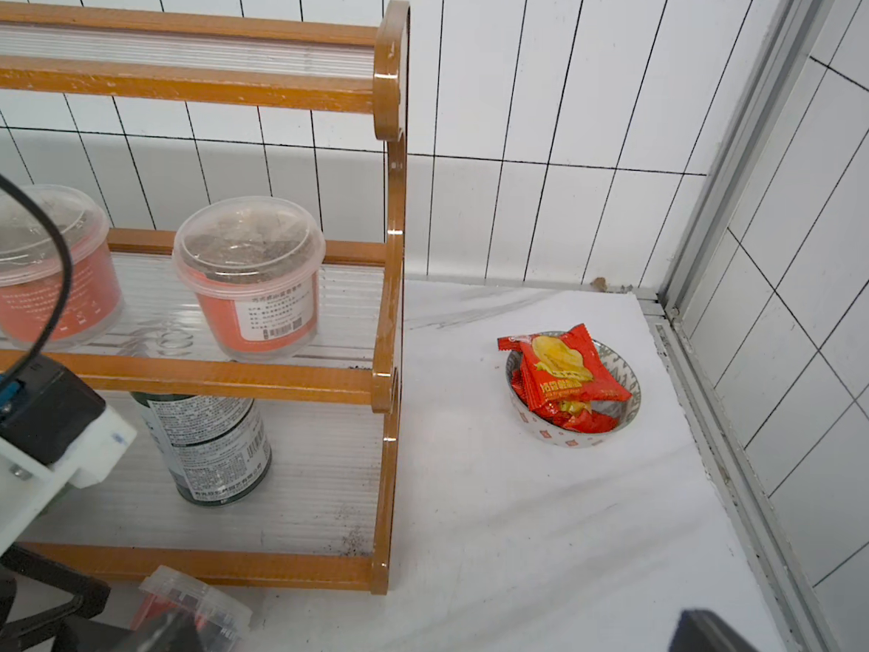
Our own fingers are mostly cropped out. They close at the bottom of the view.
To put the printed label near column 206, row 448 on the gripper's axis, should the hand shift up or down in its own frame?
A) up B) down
B)
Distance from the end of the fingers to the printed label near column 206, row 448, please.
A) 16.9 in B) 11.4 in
B)
